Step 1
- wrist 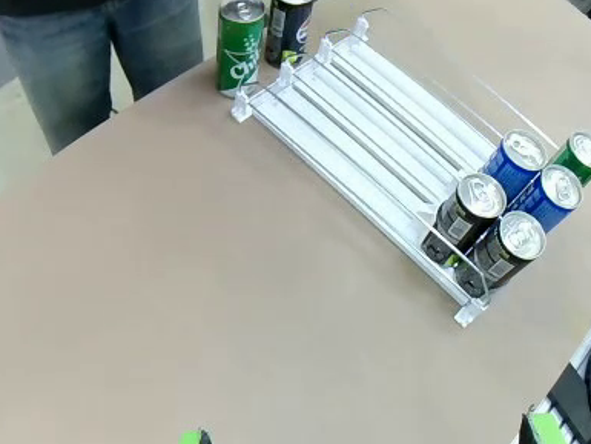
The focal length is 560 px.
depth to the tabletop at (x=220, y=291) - 572 millimetres
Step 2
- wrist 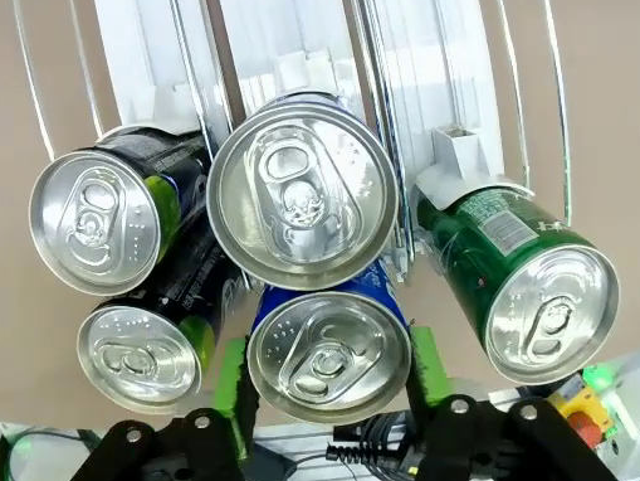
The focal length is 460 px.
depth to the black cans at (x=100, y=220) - 140 millimetres
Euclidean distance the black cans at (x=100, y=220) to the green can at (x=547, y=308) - 148 millimetres
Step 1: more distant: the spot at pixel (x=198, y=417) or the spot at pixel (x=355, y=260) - the spot at pixel (x=355, y=260)
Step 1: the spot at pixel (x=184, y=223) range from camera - 602 millimetres
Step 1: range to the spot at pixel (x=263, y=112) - 680 millimetres
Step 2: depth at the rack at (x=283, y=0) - 220 millimetres
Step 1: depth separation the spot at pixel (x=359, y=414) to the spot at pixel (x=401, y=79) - 214 millimetres
